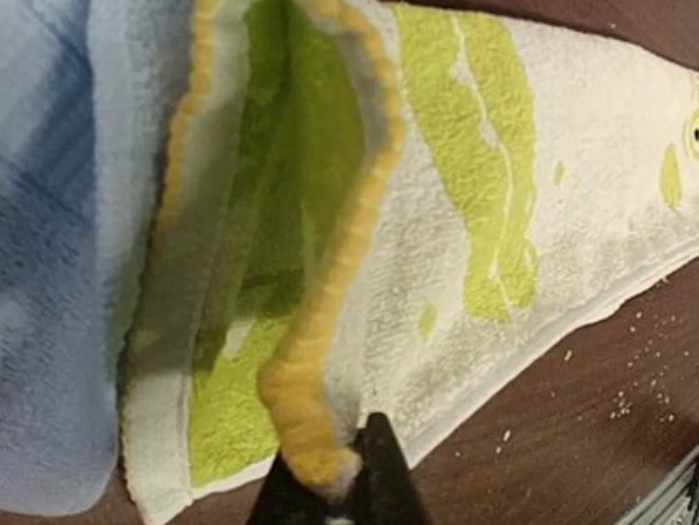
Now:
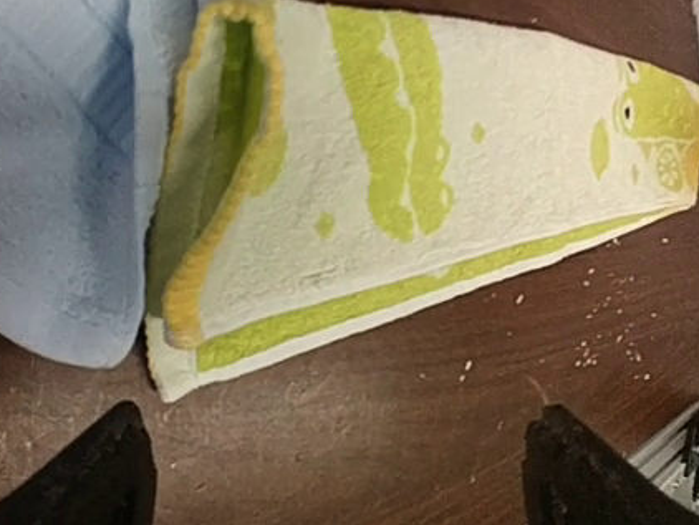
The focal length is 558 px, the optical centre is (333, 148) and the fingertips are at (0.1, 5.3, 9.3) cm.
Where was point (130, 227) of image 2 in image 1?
[97, 336]
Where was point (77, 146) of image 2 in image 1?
[9, 222]
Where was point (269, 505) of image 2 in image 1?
out of view
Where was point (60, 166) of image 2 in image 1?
out of view
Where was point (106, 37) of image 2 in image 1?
[51, 52]
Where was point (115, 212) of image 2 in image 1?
[74, 308]
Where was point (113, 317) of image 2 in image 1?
[75, 459]
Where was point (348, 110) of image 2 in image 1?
[427, 154]
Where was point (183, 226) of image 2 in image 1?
[176, 329]
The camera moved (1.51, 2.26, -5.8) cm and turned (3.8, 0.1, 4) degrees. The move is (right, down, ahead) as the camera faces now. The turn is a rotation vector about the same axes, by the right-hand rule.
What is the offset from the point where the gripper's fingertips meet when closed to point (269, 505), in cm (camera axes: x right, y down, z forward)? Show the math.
In image 1: out of view, so can't triangulate
Depth by eye ≈ 18.8 cm
Right of the camera ≈ -2.6 cm
Down from the camera ≈ 14.1 cm
From the fingertips = (right, down, depth) - fingertips = (-2.6, 14.1, 18.8) - (0.1, 5.3, 9.3) = (-2.7, 8.8, 9.5) cm
Would closing now pinch that exact spot? no
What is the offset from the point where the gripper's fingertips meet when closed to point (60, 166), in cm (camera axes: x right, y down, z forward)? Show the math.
In image 1: out of view, so can't triangulate
Depth by eye ≈ 13.4 cm
Right of the camera ≈ -7.2 cm
Down from the camera ≈ 0.5 cm
From the fingertips = (right, down, depth) - fingertips = (-7.2, 0.5, 13.4) - (0.1, 5.3, 9.3) = (-7.3, -4.8, 4.1) cm
Would closing now pinch that exact spot? no
